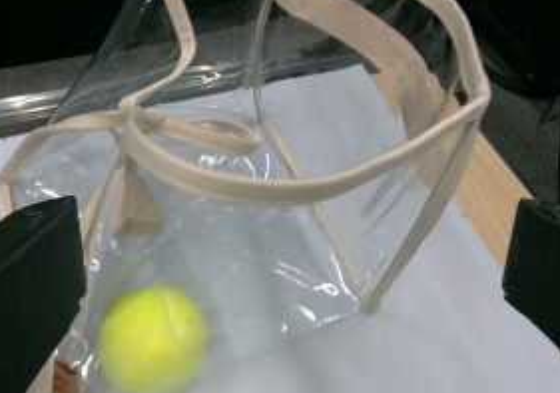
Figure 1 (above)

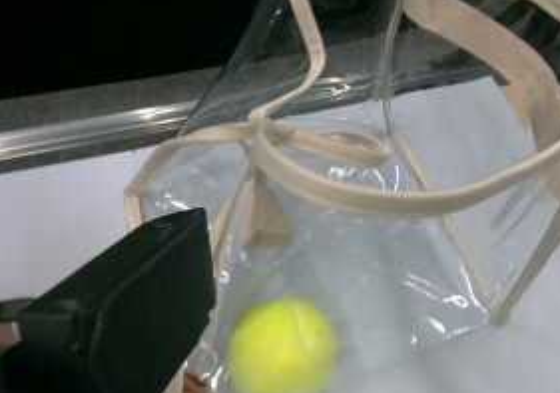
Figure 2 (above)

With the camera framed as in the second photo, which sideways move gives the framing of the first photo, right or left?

right

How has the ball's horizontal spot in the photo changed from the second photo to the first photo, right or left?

left

